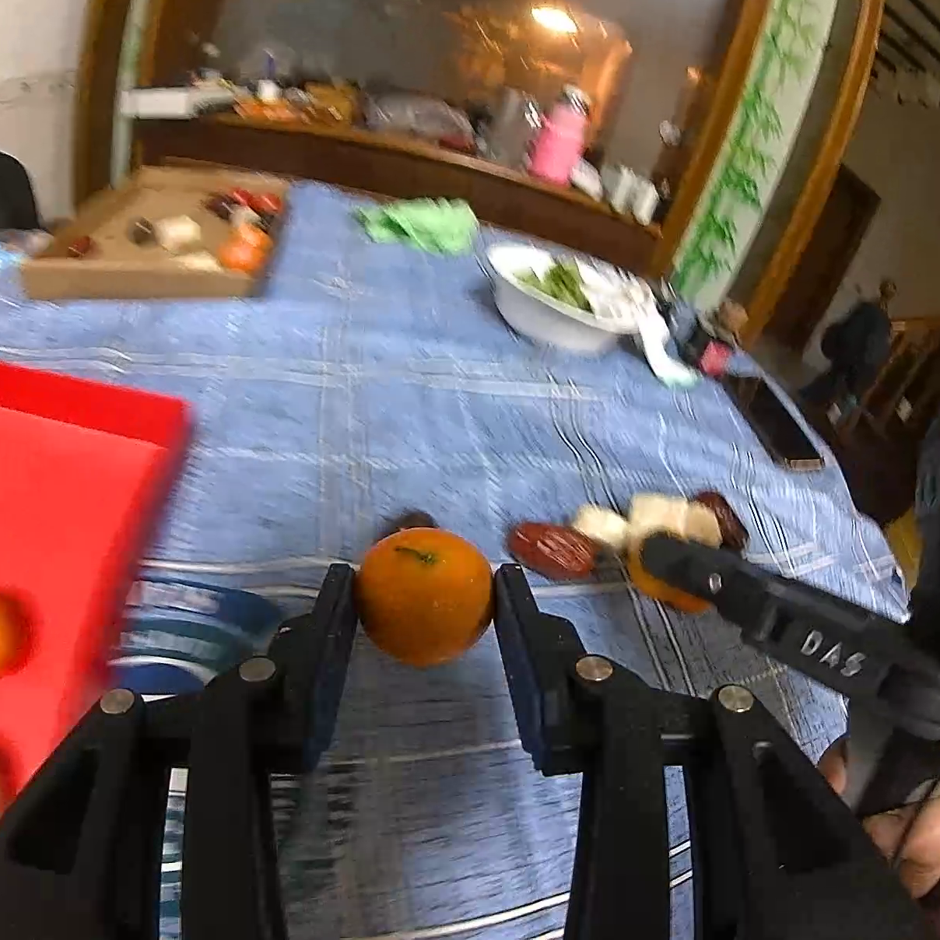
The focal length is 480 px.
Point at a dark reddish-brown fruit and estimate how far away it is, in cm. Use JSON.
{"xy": [554, 552], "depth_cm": 21.6}
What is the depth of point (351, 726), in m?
0.15
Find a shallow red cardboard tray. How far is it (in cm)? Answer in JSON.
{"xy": [27, 485], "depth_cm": 17.4}
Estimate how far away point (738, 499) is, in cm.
31.6
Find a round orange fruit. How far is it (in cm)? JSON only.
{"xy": [425, 587], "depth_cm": 10.6}
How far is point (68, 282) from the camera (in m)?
0.27
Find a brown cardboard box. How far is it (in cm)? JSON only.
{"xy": [126, 271], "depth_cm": 28.1}
